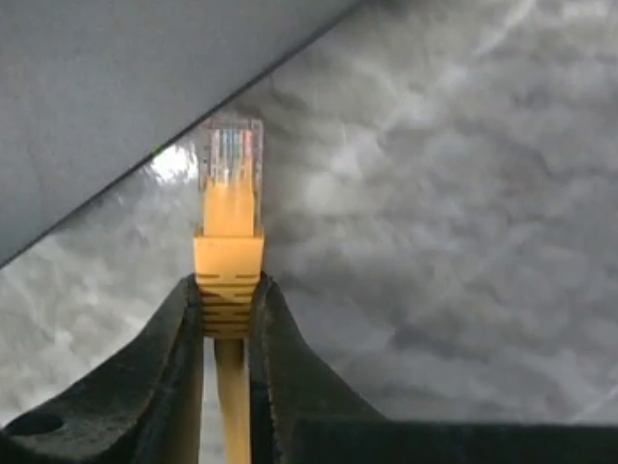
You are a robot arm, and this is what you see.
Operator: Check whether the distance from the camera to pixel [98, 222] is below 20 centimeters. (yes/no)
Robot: Yes
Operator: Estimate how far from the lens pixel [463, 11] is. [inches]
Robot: About 5.2 inches
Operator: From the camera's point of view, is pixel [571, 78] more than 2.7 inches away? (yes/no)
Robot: Yes
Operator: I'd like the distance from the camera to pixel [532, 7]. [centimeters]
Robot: About 13.0 centimeters
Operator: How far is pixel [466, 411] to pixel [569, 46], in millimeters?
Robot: About 79 millimeters
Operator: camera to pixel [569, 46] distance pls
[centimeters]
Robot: About 13.2 centimeters
